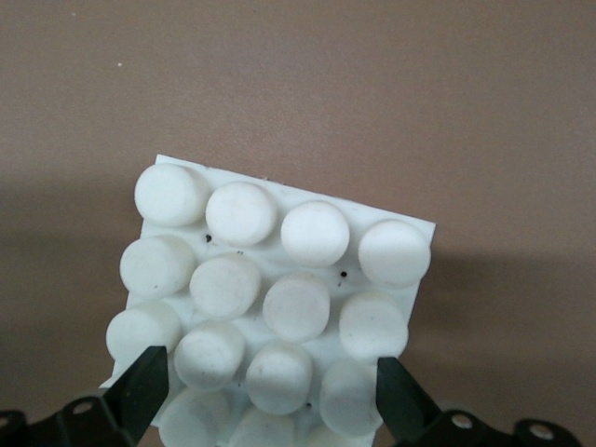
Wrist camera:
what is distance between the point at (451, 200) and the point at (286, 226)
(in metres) Just about 0.075 m.
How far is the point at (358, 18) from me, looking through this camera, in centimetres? About 16.2 cm from the camera.
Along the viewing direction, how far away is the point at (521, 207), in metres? I'd say 0.157 m.
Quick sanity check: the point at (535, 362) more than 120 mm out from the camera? Yes
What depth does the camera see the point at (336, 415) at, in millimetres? It's about 141 mm away.
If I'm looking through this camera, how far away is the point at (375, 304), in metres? Around 0.141 m.
